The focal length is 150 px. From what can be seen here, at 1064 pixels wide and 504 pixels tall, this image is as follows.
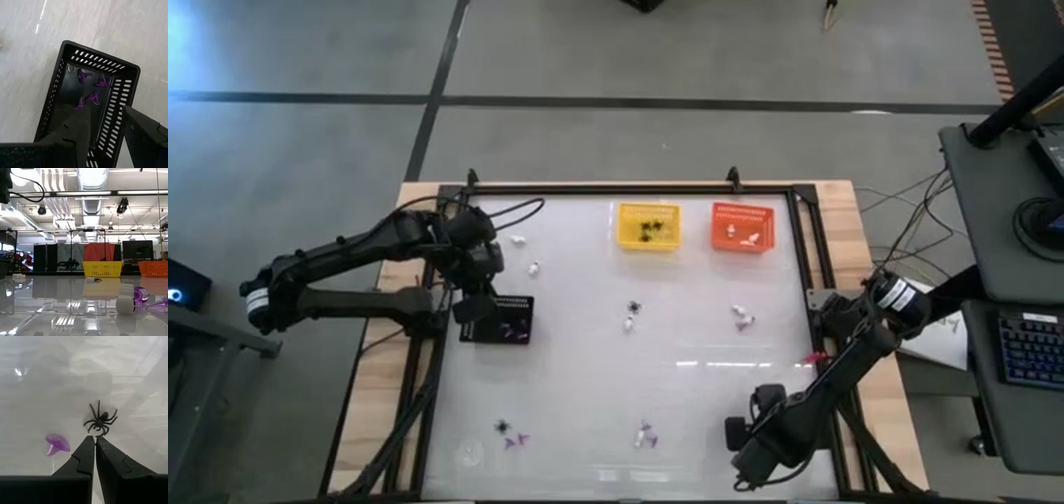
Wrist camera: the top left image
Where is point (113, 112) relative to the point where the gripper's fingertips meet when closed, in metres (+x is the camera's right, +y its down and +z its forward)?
(0.028, 0.023, 0.120)

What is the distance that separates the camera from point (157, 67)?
0.902 feet

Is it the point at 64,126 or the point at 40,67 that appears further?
the point at 40,67

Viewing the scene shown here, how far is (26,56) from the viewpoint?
0.22 meters

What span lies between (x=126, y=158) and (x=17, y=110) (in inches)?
7.90

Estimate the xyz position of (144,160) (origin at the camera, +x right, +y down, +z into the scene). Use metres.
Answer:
(0.029, 0.036, 0.069)

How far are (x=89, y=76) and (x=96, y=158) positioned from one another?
0.411ft

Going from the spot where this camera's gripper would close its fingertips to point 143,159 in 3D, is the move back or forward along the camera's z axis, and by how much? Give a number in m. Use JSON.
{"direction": "back", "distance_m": 0.039}

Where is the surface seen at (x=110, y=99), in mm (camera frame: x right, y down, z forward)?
(44, 25, 244)

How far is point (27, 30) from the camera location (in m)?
0.22

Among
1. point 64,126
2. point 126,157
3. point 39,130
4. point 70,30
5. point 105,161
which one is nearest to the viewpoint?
point 64,126

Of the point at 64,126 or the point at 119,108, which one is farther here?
the point at 119,108

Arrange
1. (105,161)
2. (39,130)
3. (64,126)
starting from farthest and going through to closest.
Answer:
(105,161), (39,130), (64,126)

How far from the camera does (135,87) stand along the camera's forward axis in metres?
0.20

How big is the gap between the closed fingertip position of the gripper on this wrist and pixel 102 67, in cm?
13.3

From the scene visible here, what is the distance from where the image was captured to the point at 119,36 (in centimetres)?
25.5

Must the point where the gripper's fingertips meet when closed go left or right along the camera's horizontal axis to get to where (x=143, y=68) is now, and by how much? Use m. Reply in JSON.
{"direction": "right", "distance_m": 0.090}

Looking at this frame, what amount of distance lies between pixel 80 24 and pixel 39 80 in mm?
108

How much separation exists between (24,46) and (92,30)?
105mm

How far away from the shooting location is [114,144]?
0.21 metres

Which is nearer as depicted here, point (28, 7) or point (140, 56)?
point (28, 7)

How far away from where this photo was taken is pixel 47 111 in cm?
18.5

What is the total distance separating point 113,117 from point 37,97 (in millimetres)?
117

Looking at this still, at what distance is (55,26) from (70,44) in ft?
0.23

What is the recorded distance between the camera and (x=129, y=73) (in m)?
0.22

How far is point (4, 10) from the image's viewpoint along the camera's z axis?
0.702ft

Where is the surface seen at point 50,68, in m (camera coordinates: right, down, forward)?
(-0.050, -0.023, 0.231)
